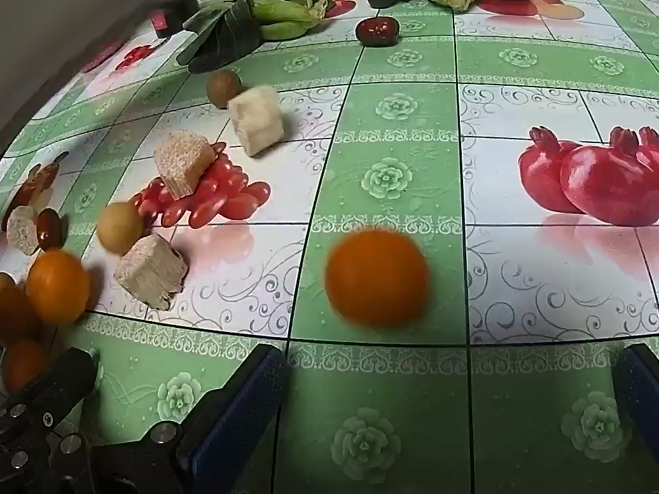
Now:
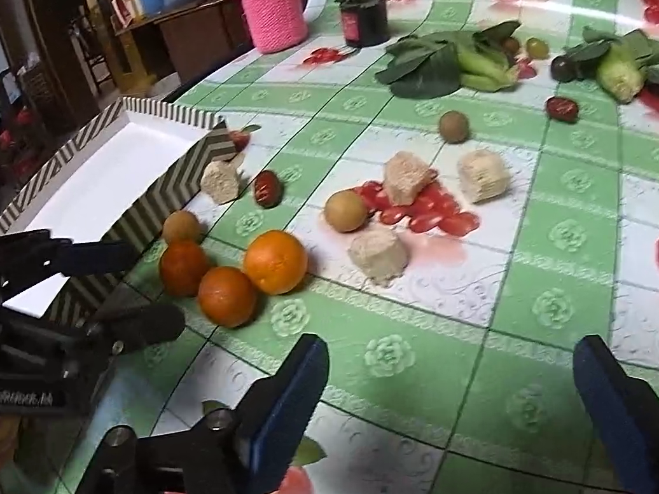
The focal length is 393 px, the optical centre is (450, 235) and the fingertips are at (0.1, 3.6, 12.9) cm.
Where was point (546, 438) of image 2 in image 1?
[402, 486]
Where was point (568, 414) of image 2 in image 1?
[426, 446]
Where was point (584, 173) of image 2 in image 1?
[407, 95]
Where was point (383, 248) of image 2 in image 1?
[142, 262]
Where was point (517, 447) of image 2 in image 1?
out of view
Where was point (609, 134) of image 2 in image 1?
[441, 46]
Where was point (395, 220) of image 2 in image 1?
[176, 219]
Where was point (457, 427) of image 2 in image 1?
[274, 490]
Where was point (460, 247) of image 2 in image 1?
[247, 231]
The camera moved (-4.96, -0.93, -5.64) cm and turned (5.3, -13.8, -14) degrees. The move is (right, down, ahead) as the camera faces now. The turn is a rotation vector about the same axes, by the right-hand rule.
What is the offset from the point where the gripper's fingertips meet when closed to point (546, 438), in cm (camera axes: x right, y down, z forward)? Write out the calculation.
Match in image 1: (402, 486)
Lens distortion: too large to triangulate
Depth ≈ 14.4 cm
Right of the camera ≈ 4.0 cm
Down from the camera ≈ 8.4 cm
From the fingertips = (right, down, depth) − fingertips = (4.0, 8.4, 14.4) − (0.1, 3.6, 12.9) = (3.9, 4.8, 1.5) cm
Would closing now pinch that exact spot? no
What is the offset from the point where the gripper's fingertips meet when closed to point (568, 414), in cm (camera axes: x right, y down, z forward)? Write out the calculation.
Match in image 1: (426, 446)
Lens distortion: too large to triangulate
Depth ≈ 15.0 cm
Right of the camera ≈ 5.0 cm
Down from the camera ≈ 7.7 cm
From the fingertips = (right, down, depth) − fingertips = (5.0, 7.7, 15.0) − (0.1, 3.6, 12.9) = (4.9, 4.1, 2.1) cm
Would closing now pinch that exact spot? no
